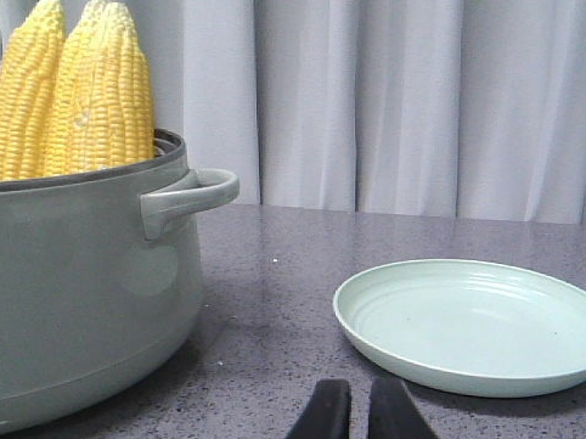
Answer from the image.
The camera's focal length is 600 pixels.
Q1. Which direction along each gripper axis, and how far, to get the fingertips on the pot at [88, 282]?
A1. The hand-frame displacement from the fingertips to the pot at [88, 282] is 5.1 in to the left, 1.5 in down and 6.8 in forward.

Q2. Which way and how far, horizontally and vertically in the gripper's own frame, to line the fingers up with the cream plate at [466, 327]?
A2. You'd move 3.2 in to the right and 5.0 in down.

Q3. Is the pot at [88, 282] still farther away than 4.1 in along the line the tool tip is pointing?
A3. Yes.

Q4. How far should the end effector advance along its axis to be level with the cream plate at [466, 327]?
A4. Something like 11.7 in.

